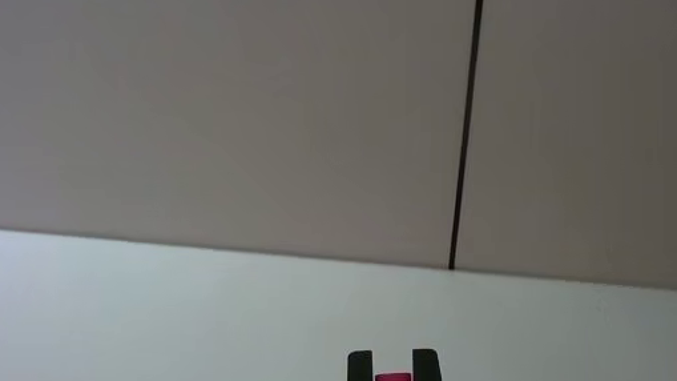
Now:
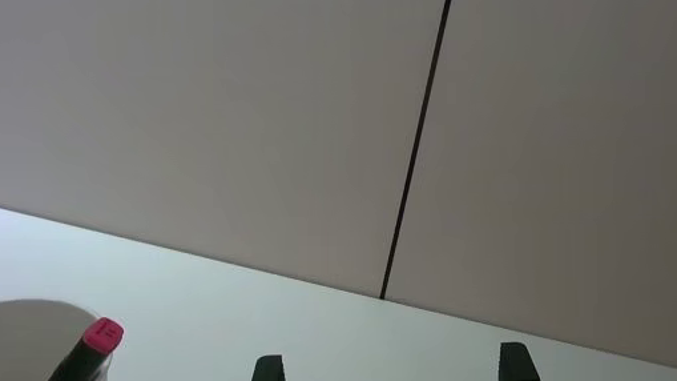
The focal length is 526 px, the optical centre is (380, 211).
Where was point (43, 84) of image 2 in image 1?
out of view
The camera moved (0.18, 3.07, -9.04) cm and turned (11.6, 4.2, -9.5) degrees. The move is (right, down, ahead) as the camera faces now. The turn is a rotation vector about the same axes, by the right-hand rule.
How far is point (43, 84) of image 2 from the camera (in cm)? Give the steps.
In image 1: out of view, so can't triangulate
Estimated depth ≈ 44.3 cm
